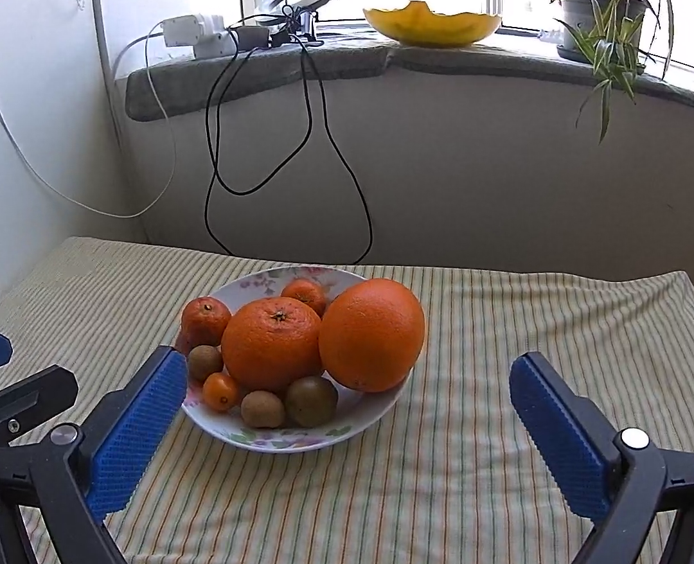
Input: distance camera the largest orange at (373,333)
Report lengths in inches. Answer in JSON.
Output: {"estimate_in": 8.5}
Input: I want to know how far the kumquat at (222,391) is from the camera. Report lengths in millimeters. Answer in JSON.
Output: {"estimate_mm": 233}
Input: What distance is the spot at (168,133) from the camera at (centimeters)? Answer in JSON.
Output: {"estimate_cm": 52.7}
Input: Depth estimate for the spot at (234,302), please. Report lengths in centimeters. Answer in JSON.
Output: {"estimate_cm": 32.1}
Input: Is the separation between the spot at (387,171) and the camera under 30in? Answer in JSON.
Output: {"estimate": true}
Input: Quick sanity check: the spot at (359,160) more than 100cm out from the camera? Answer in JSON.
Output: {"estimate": false}
